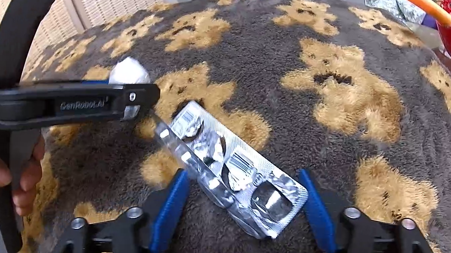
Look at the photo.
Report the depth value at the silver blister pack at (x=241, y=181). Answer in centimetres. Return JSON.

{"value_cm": 11.3}

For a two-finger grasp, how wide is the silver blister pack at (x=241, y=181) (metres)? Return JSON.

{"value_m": 0.038}

